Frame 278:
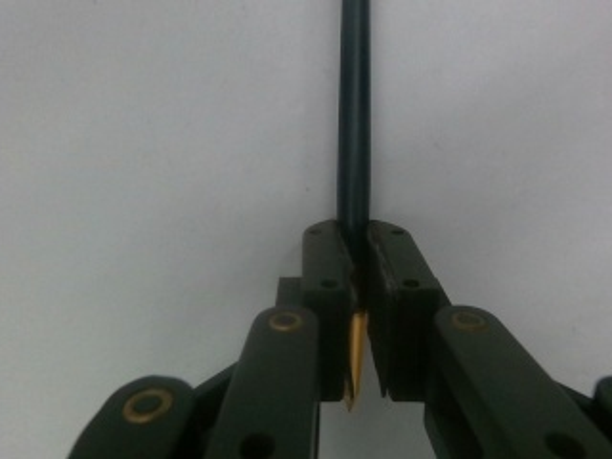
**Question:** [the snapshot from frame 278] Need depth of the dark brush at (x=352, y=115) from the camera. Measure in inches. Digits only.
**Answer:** 4

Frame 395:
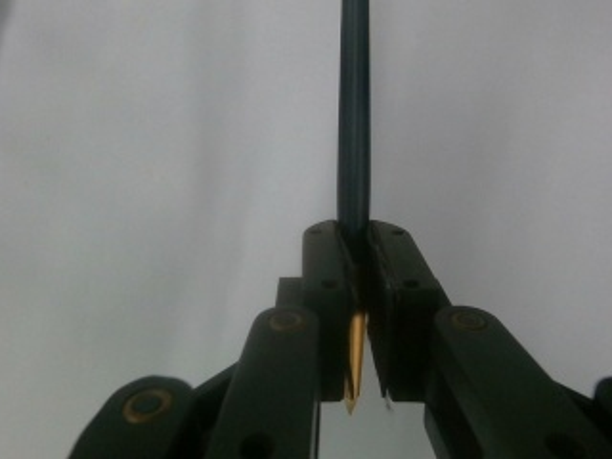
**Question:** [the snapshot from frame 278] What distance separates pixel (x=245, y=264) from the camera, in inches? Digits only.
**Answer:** 5

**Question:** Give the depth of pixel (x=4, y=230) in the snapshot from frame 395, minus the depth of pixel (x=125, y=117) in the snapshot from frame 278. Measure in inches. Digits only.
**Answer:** 2

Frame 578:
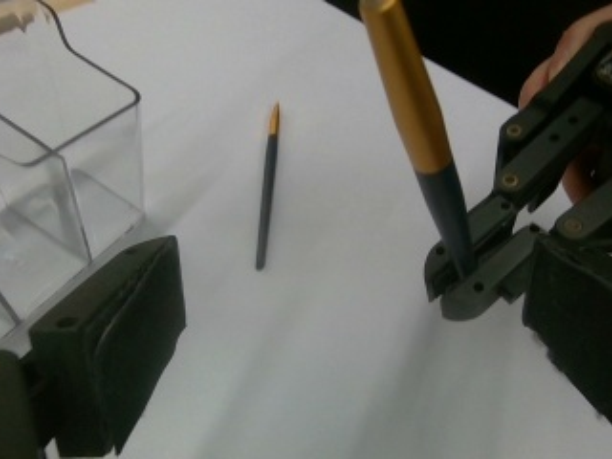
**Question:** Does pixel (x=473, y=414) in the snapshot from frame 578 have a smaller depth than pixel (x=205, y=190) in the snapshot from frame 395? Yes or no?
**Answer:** No

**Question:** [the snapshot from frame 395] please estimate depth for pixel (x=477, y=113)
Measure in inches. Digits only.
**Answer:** 7

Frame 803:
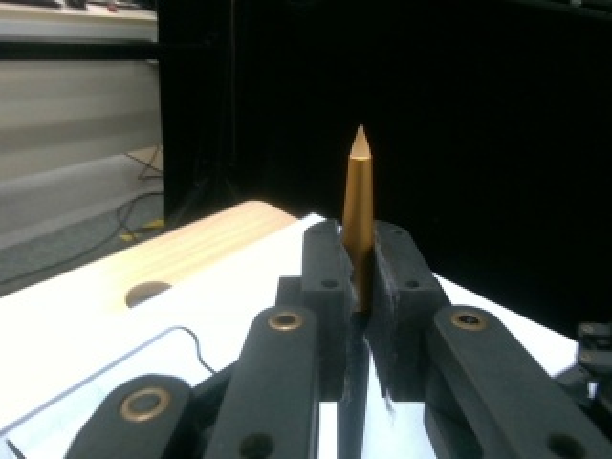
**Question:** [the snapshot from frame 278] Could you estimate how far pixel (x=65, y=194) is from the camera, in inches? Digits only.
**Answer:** 5

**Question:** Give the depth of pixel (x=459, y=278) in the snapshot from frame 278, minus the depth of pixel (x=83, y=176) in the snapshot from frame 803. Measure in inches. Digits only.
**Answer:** -68

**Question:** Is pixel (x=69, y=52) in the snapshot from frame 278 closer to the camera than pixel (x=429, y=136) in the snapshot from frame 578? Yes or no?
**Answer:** No

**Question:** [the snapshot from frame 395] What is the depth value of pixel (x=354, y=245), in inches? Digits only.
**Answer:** 4

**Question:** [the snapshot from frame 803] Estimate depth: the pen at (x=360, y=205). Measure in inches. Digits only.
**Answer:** 4

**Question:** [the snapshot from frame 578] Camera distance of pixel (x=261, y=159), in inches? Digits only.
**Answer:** 12

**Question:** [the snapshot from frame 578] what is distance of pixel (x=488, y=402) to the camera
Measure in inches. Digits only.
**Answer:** 9

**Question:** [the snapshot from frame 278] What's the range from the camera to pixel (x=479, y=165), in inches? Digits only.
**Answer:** 5

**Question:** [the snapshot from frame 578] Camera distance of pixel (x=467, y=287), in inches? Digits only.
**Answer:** 5

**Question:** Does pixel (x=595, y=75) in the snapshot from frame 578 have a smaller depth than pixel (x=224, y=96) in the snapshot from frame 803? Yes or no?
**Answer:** Yes

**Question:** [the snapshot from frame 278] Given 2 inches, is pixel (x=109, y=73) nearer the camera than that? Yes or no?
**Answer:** No

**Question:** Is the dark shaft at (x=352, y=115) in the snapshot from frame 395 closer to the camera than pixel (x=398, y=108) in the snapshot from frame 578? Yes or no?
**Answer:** No

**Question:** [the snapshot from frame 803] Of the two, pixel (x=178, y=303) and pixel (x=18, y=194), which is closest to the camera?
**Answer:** pixel (x=178, y=303)

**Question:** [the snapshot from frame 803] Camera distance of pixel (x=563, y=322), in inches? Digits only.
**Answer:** 42

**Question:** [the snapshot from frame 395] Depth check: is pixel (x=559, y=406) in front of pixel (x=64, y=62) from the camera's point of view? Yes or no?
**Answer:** Yes

